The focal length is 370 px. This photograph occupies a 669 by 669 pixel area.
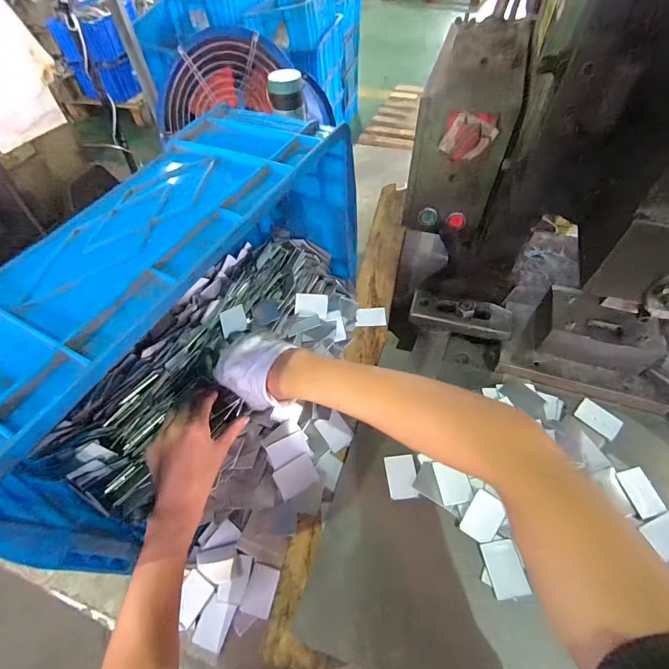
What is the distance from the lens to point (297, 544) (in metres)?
0.40

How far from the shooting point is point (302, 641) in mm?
347

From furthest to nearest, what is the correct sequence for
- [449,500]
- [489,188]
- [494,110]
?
[489,188] → [494,110] → [449,500]

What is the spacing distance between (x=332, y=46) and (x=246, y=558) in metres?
2.27

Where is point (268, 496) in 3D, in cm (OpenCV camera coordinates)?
(-7.7, 18.9, 42.6)

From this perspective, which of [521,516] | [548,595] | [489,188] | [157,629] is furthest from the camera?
[489,188]

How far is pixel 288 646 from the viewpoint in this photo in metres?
0.35

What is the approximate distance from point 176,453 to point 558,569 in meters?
0.32

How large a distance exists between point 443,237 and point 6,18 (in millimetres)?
1128

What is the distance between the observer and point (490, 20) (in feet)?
1.59

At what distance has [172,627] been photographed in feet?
1.02

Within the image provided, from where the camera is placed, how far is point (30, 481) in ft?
0.99

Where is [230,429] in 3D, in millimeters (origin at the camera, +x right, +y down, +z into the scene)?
(-115, 105, 404)

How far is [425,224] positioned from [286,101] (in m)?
0.36

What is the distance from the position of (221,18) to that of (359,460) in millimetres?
2104

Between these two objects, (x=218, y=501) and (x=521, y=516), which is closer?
(x=521, y=516)

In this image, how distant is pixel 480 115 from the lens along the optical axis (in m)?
0.46

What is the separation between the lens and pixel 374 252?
0.65m

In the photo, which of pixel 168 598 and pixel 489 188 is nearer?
pixel 168 598

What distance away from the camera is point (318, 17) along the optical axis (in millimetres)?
1670

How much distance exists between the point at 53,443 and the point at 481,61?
0.68m

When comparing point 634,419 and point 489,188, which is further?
point 489,188

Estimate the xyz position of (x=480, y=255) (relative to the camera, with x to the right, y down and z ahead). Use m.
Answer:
(0.231, -0.126, 0.579)
